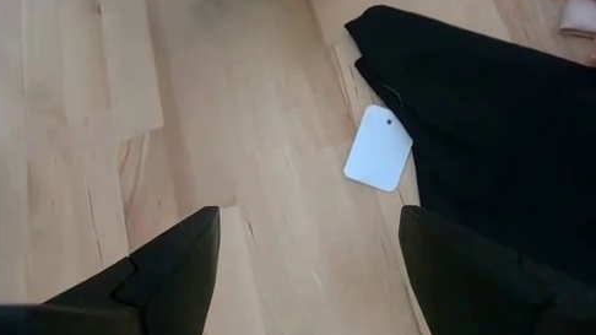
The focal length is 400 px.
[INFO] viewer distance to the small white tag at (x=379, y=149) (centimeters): 26.4
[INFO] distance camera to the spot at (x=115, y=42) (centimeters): 34.6
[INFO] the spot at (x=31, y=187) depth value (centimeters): 33.5
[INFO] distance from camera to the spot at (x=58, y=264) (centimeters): 31.0
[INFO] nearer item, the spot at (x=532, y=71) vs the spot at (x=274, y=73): spot at (x=532, y=71)
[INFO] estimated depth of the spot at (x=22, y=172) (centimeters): 34.1
